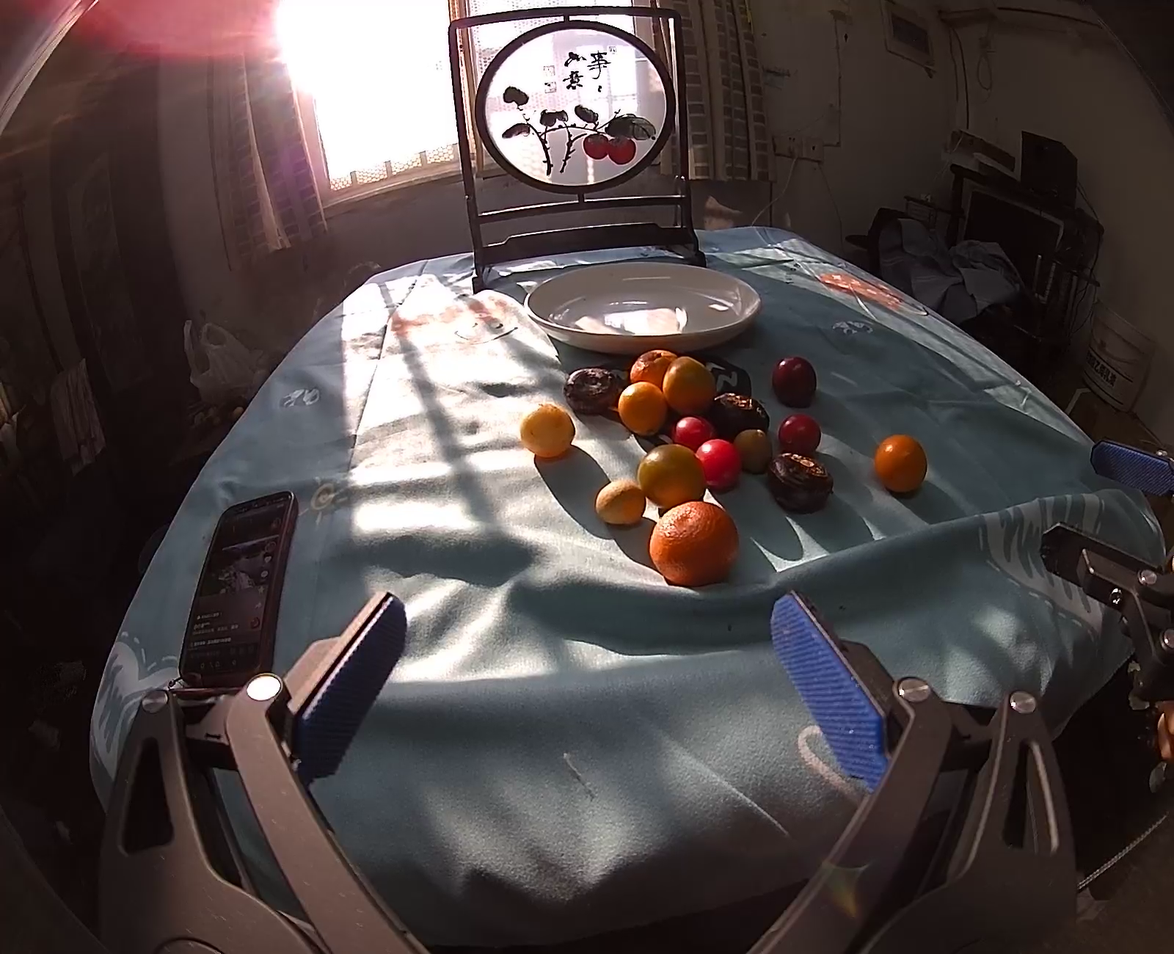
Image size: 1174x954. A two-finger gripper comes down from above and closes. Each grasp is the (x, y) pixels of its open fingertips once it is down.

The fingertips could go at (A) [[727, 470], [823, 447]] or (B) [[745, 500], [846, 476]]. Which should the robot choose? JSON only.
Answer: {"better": "B", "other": "slips"}

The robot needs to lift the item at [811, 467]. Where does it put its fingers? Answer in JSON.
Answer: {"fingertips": [[751, 470], [845, 500]]}

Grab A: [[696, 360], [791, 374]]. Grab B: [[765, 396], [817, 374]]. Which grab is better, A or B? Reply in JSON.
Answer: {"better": "B", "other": "finger_hits_object"}

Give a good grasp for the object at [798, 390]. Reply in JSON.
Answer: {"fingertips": [[745, 374], [841, 394]]}

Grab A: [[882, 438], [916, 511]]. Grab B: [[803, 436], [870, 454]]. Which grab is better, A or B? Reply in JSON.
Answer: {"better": "A", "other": "finger_hits_object"}

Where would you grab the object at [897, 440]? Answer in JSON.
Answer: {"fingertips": [[861, 452], [933, 490]]}

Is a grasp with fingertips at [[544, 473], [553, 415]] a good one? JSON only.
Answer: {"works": true}

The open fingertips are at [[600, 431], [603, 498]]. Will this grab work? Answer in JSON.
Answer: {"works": false, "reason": "misses"}

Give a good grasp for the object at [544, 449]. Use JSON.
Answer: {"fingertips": [[510, 448], [589, 440]]}

